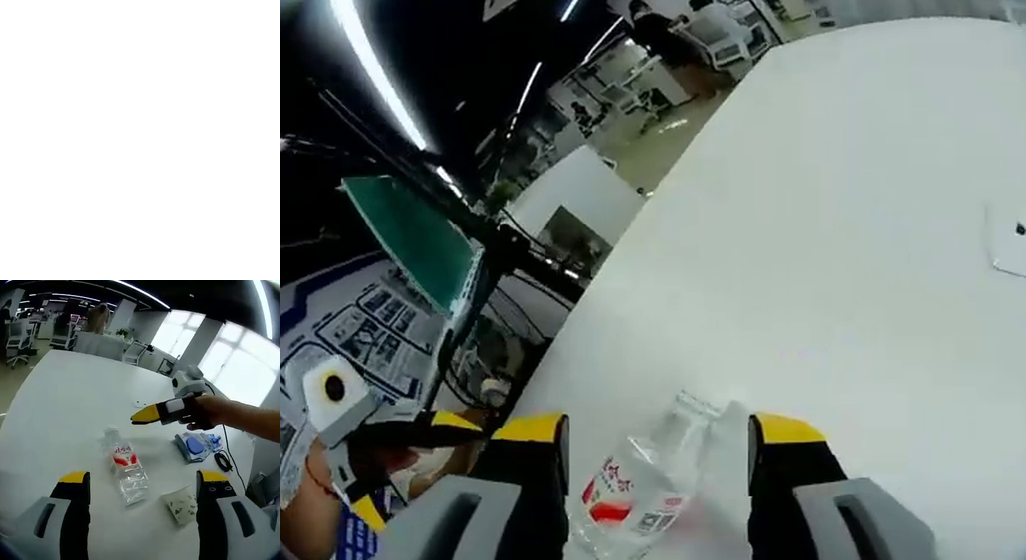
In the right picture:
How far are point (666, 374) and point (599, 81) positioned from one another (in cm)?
542.8

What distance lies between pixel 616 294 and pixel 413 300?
14.506 feet

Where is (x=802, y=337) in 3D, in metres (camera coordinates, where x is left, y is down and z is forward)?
(-0.099, 0.038, 0.179)

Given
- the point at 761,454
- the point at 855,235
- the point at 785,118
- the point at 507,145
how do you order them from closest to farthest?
1. the point at 761,454
2. the point at 855,235
3. the point at 785,118
4. the point at 507,145

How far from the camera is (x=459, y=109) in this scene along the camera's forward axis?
3.595 m

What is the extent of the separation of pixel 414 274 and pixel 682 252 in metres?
0.329

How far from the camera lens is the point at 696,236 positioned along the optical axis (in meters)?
0.330

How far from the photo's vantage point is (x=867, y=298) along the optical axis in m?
0.158

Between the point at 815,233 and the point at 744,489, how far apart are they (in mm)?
196

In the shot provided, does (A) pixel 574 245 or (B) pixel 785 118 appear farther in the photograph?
(A) pixel 574 245

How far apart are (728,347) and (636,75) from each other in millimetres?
4563

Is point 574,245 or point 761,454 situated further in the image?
point 574,245

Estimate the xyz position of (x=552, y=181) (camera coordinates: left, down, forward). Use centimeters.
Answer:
(64.5, -63.5, 179.4)

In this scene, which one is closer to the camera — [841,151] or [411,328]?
[841,151]

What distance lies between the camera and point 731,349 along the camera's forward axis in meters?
0.216

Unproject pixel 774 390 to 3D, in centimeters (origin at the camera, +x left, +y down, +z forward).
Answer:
(-7.8, 7.1, 17.3)

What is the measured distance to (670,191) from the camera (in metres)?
0.441

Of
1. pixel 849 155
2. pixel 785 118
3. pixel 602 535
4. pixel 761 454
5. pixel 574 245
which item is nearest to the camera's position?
pixel 761 454

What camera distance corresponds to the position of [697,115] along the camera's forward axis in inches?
117.60

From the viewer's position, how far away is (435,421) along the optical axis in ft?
0.569

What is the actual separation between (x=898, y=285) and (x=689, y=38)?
3029mm

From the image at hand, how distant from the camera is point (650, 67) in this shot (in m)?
3.271

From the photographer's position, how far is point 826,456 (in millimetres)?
66
